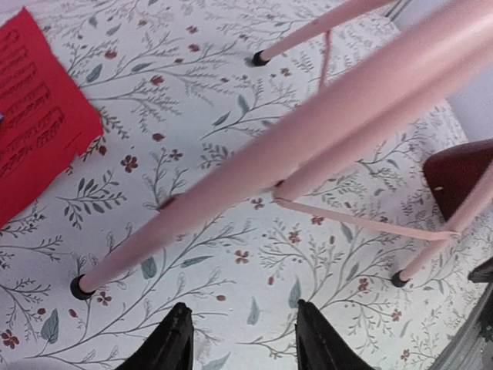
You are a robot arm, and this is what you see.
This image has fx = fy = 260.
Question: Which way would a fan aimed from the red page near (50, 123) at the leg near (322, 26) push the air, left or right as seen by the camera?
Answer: right

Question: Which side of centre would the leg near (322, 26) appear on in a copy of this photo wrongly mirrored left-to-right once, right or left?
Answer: left

